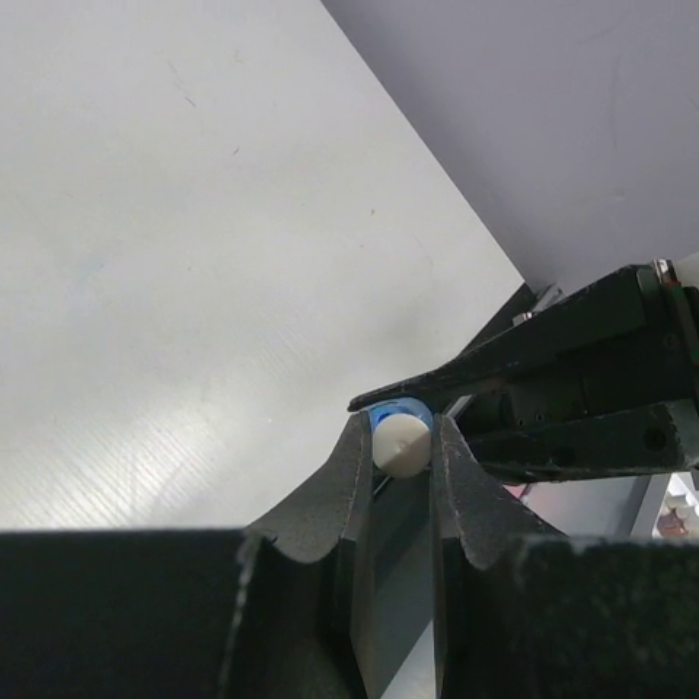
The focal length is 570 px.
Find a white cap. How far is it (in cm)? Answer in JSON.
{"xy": [401, 436], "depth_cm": 13.0}
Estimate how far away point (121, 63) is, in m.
0.577
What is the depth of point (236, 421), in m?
0.534
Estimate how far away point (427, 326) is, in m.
0.708
